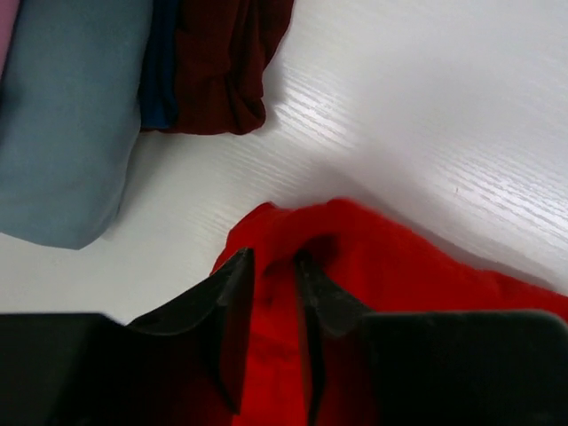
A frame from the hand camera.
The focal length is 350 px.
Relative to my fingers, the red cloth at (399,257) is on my right.
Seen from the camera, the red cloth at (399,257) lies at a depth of 178 millimetres.
